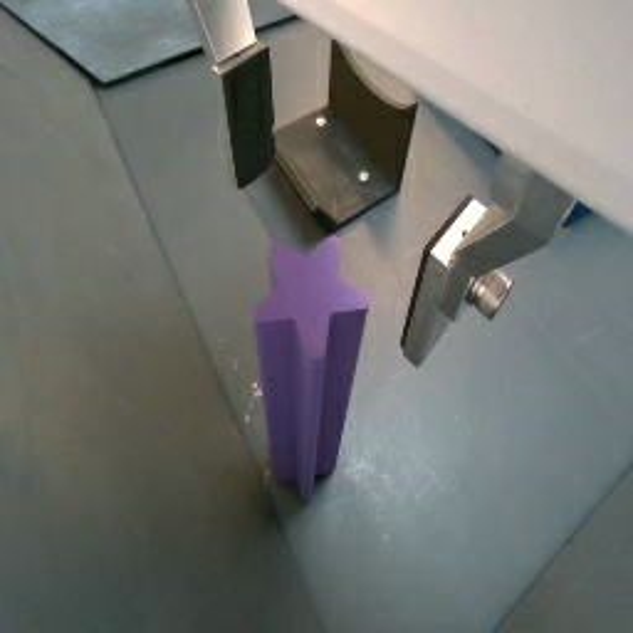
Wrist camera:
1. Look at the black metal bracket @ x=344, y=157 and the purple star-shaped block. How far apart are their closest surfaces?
0.142 m
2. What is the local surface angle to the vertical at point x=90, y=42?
47 degrees
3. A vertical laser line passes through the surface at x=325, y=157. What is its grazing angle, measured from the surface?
89 degrees
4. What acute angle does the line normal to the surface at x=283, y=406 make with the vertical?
90 degrees
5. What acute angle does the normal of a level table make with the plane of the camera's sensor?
56 degrees
